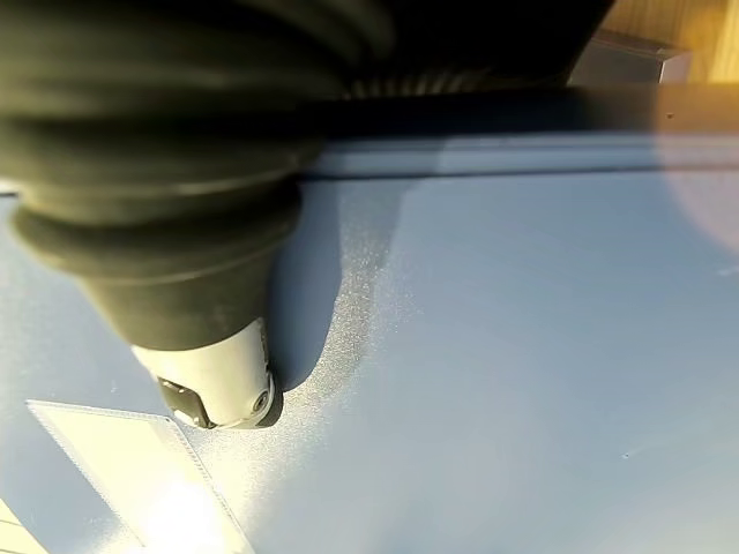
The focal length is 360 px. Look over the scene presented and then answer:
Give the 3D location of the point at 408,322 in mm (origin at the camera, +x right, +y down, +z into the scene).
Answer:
(12, 6, 80)

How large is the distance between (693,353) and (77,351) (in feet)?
0.496

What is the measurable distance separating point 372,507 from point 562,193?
12.9 cm

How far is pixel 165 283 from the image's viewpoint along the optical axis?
63 mm

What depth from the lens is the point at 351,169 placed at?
63mm

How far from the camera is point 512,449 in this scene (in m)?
0.093

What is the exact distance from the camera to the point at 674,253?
6.3cm

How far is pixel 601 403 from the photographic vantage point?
0.269ft

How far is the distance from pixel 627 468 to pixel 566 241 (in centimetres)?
6.7

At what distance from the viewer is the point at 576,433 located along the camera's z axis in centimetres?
8.7

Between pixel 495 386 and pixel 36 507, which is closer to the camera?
pixel 495 386

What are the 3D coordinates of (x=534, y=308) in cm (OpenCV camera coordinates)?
(3.6, 0.3, 7.2)

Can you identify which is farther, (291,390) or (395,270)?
(291,390)

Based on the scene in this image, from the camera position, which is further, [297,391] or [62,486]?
[62,486]

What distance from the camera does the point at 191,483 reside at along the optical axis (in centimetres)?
14.8

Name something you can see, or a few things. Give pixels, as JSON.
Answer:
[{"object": "cover", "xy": [520, 381]}]

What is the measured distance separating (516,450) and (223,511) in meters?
0.145

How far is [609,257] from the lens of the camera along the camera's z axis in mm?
65
